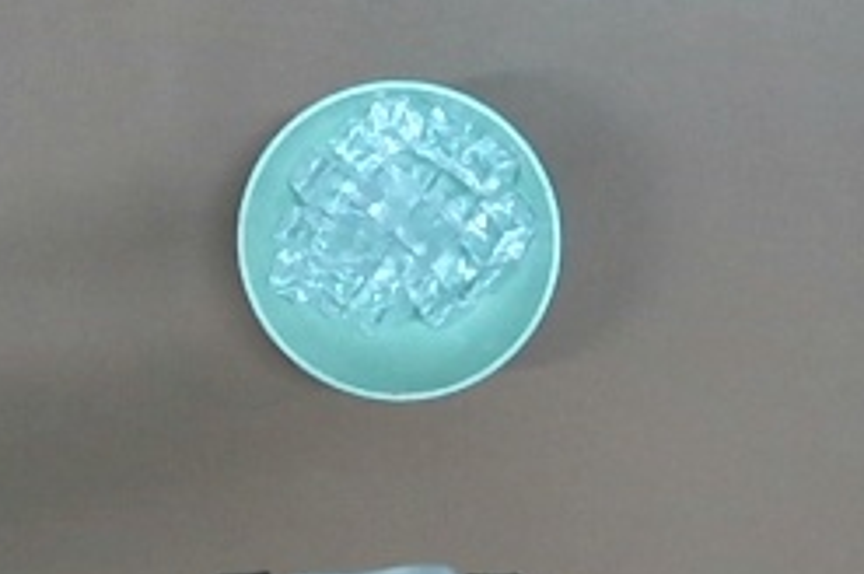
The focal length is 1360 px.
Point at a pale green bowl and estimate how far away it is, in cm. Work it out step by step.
Location: (400, 239)
Opposite edges: (239, 241), (561, 241)
Size in pixels = 561 − 239 = 322 px
True size ≈ 13.4 cm
Distance from the camera = focal length × true size / size in pixels = 1360 × 13.4 / 322 = 56.6 cm
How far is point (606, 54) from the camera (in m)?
0.60
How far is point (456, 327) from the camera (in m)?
0.59
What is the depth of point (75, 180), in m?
0.62
